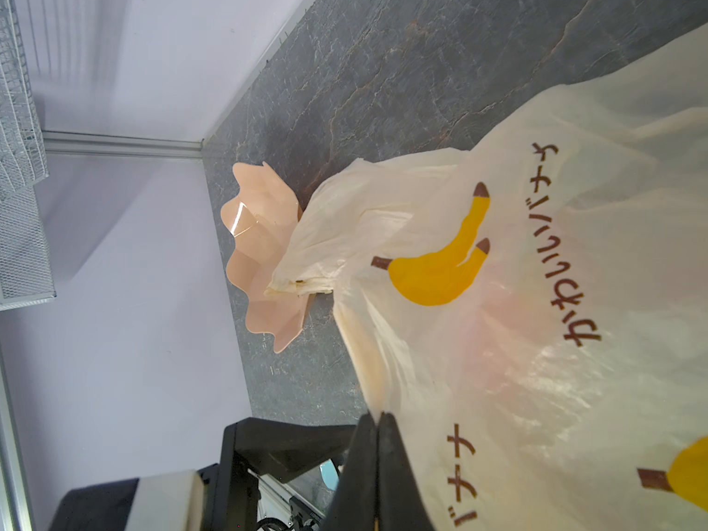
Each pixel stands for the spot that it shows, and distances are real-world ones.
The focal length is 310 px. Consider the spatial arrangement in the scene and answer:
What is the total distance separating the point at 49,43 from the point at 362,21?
1.406ft

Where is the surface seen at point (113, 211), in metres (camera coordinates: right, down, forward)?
(-0.509, -0.109, 0.698)

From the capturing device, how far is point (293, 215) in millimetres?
472

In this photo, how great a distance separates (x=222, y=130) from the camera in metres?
0.643

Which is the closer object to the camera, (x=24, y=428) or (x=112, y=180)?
(x=24, y=428)

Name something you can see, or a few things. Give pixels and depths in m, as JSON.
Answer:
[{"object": "peach scalloped dish", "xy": [262, 255], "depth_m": 0.536}]

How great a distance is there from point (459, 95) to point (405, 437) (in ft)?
0.798

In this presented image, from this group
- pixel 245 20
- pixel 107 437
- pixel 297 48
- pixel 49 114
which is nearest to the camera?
pixel 297 48

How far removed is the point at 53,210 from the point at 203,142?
30.9 cm

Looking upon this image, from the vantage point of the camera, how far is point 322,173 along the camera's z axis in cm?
41.3

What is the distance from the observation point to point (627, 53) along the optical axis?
171 millimetres

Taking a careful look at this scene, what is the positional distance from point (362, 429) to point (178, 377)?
79.1 centimetres

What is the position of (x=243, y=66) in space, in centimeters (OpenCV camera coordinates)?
(-18.3, -31.5, 52.9)

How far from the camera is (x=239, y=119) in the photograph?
575mm

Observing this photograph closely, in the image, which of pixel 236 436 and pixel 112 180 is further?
pixel 112 180

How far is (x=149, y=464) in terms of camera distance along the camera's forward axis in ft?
2.308

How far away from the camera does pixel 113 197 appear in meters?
0.699

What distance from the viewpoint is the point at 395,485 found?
0.067 meters
